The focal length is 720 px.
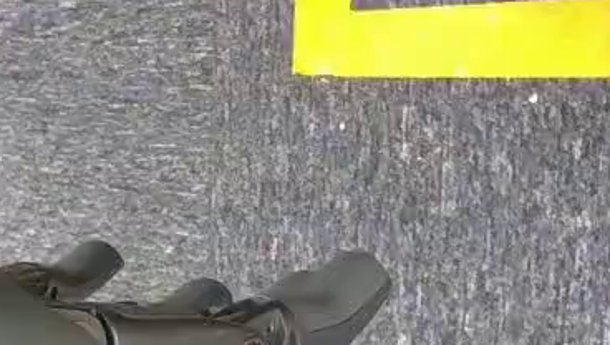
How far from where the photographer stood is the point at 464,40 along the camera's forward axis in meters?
0.689

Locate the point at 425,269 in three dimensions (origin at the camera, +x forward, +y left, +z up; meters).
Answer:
(0.724, -0.112, -0.094)

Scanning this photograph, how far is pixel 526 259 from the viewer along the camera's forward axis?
67.4 cm

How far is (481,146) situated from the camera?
0.688m

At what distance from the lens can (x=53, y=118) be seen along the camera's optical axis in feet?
3.230

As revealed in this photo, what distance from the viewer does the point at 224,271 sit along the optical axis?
85.6cm

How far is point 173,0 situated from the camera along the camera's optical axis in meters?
0.860

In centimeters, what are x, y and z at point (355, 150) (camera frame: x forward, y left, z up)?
(75.4, -4.8, 2.3)

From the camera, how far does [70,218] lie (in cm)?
98.6

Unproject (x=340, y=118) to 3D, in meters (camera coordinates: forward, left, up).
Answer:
(0.760, -0.033, 0.056)

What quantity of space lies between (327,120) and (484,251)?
0.204m

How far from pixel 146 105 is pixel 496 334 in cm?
48.5

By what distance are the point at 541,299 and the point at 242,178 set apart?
1.104 feet

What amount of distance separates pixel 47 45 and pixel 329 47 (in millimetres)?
450

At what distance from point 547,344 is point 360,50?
1.061ft

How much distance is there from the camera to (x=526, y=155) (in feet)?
2.191

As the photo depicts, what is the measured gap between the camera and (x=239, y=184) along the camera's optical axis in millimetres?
834

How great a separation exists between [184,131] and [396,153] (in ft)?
0.900
